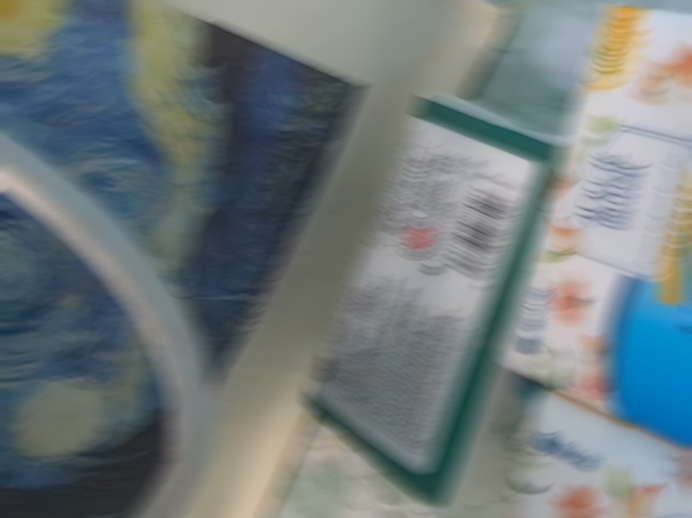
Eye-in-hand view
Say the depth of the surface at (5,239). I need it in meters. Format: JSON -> {"value_m": 0.280}
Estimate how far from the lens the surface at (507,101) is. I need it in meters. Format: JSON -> {"value_m": 0.341}
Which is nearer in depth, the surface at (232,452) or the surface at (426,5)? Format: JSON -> {"value": "surface at (426,5)"}
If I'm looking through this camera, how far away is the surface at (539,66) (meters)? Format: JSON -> {"value_m": 0.330}
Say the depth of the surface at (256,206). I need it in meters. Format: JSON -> {"value_m": 0.325}
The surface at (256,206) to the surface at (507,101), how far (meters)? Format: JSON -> {"value_m": 0.125}
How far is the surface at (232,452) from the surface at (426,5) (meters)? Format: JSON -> {"value_m": 0.230}
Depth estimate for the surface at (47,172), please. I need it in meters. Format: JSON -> {"value_m": 0.216}
